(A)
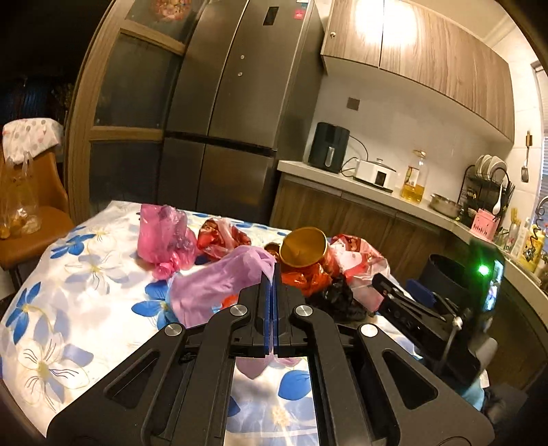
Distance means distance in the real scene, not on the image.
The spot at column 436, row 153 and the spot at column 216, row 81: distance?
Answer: 1556 millimeters
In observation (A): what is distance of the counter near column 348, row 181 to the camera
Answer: 916 millimeters
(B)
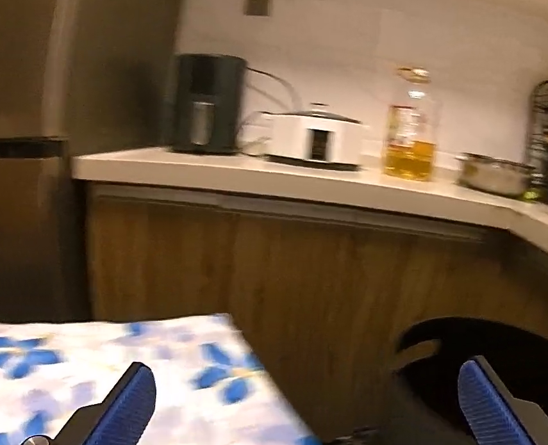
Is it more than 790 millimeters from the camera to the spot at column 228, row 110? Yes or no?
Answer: yes
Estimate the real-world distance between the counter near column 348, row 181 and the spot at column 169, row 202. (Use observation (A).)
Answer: 1012 millimeters
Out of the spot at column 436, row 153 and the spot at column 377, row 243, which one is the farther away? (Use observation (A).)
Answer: the spot at column 436, row 153
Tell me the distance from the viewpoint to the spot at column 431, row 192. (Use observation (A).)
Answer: 1225 millimeters
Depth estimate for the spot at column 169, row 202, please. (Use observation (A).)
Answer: 1168 millimeters
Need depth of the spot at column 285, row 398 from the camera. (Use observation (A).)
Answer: 150 millimeters
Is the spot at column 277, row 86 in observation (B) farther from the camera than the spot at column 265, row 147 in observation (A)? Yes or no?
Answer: yes
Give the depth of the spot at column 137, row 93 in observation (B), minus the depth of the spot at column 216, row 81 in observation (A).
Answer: 196 millimeters
